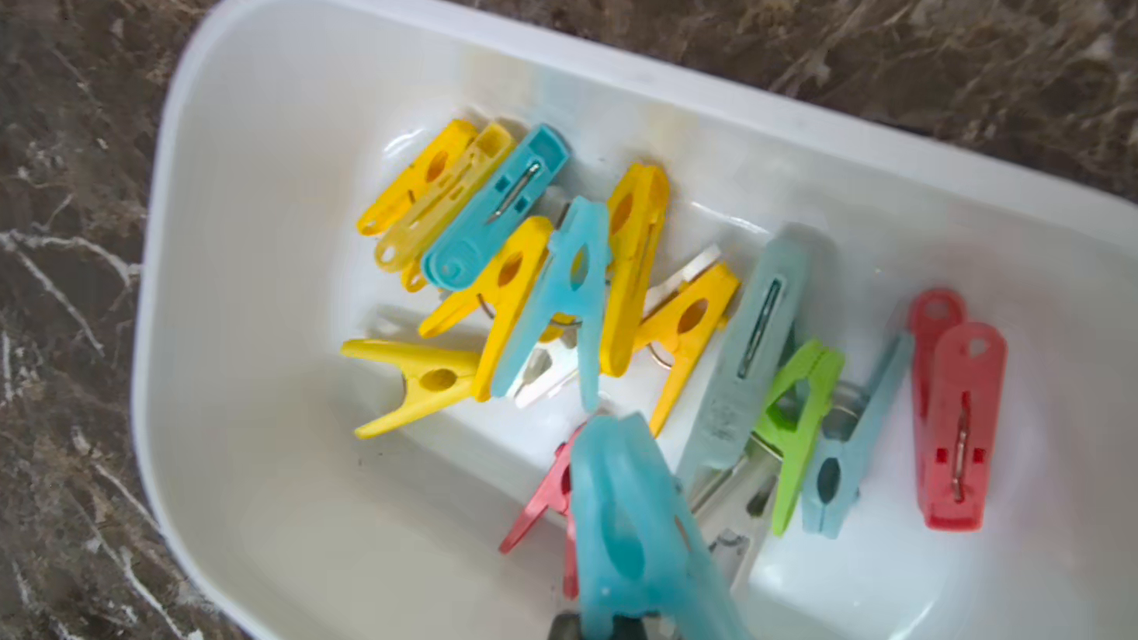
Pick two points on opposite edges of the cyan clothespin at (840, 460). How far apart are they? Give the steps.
Real size ≈ 4.9 cm
Opposite edges: (812, 533), (882, 356)
Apparent size = √((882 - 812)² + (533 - 356)²) = 190 px
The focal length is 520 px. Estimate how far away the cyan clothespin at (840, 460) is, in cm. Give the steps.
Distance from the camera = focal length × real size / apparent size = 520 × 4.9 / 190 = 13.4 cm
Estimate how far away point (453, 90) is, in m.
0.167
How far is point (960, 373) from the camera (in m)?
0.115
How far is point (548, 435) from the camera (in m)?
0.182
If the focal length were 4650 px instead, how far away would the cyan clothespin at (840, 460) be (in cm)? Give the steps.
Distance from the camera = focal length × real size / apparent size = 4650 × 4.9 / 190 = 119.9 cm
